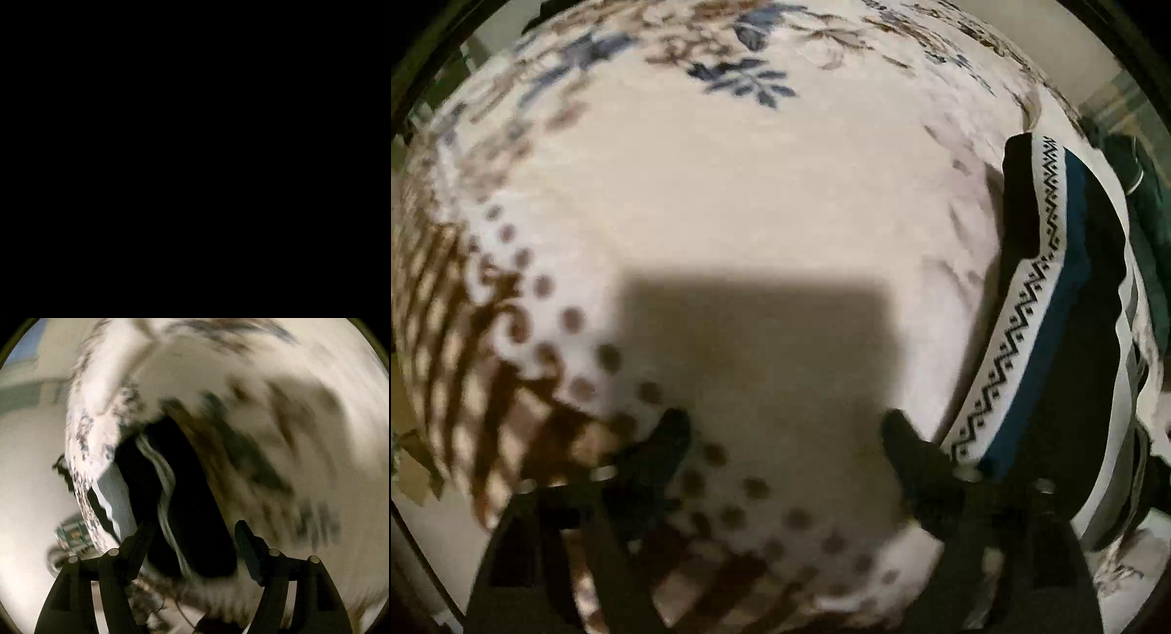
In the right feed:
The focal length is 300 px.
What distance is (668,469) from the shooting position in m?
0.072

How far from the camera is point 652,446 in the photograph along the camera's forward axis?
0.239 feet

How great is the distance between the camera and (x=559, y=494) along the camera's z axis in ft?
0.187

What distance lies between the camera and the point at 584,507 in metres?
0.056

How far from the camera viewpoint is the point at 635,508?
62mm

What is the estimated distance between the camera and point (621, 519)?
5.8 centimetres

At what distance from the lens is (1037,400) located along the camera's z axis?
0.097 metres

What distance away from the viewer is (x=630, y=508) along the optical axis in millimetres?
62
